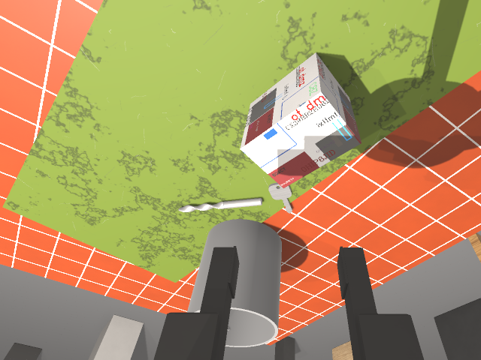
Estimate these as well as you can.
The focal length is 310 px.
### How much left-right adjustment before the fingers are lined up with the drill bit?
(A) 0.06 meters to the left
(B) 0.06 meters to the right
A

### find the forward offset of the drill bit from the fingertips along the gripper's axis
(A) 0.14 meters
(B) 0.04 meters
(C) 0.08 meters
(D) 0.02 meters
A

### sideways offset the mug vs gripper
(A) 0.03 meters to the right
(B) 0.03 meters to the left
B

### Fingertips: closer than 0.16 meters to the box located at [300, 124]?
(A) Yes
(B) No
A

